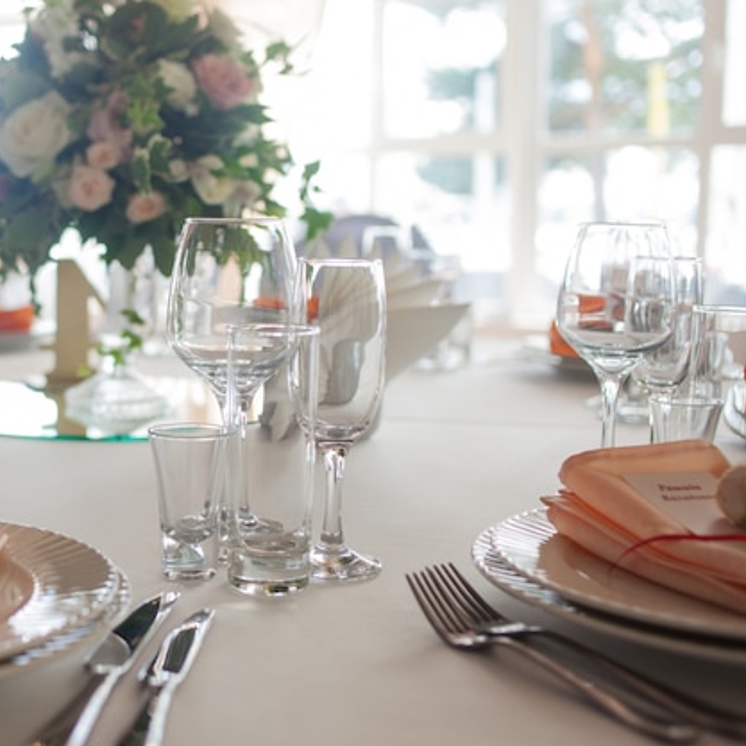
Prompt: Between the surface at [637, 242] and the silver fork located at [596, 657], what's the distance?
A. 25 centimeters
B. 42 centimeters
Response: B

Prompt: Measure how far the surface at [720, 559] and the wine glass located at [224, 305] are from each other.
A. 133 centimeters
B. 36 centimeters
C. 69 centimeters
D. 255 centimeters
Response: B

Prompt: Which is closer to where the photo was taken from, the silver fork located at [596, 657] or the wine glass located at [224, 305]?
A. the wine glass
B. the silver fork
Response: B

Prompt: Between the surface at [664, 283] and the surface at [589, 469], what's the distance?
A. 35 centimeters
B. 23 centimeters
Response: B

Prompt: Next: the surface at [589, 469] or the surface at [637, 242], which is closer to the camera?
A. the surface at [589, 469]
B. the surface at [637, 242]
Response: A

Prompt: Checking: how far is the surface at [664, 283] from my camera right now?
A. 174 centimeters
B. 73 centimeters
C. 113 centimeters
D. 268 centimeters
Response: C

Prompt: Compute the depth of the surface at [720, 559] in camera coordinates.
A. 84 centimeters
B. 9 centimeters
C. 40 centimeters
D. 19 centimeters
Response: A

